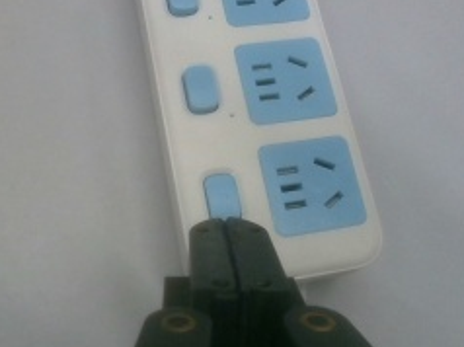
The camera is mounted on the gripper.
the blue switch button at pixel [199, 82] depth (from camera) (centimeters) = 15.4
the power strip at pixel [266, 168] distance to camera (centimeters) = 15.0
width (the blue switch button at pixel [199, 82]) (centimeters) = 1.1
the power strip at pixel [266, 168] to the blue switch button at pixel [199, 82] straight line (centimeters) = 4.0
